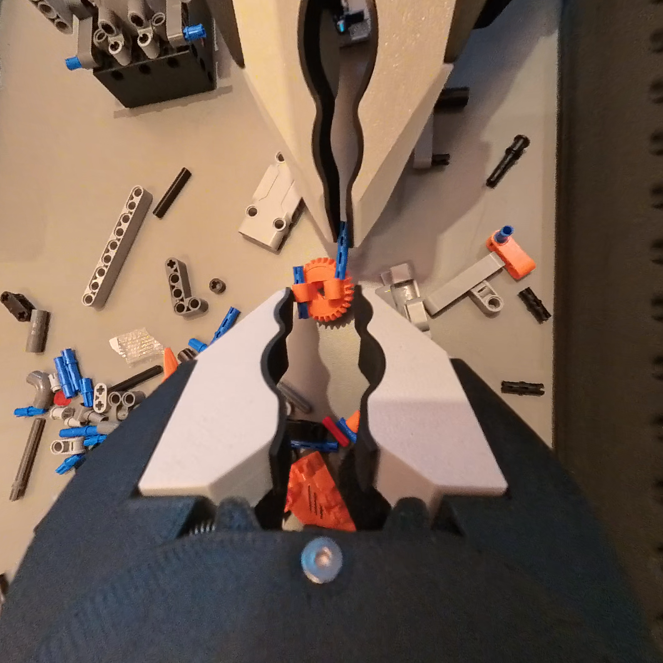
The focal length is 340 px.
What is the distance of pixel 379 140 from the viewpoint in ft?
0.338

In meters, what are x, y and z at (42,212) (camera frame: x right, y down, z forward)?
(-0.175, -0.073, 0.198)

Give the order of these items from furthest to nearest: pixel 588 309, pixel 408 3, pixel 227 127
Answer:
pixel 227 127, pixel 588 309, pixel 408 3

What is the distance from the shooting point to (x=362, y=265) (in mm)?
166

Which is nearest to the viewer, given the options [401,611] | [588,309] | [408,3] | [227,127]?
[401,611]

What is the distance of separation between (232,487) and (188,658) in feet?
0.085

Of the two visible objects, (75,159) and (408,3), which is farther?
(75,159)

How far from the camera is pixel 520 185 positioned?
0.519ft

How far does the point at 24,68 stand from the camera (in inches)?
8.31

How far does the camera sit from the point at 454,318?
15.7 centimetres

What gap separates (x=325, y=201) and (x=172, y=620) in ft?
0.383

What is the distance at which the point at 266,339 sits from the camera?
10.1 centimetres

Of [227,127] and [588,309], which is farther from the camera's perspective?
[227,127]

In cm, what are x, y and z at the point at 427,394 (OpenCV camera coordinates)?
(2.4, 1.5, 8.3)

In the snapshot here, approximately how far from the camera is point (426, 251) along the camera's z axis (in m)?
0.162

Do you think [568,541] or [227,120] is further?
[227,120]

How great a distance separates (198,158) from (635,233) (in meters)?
0.209

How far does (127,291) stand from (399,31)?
0.173 m

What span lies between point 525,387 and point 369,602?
0.126m

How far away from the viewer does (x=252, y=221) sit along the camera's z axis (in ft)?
0.556

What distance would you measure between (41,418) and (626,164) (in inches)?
11.91

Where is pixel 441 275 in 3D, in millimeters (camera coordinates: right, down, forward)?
(52, -28, 160)

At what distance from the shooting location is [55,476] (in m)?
0.179
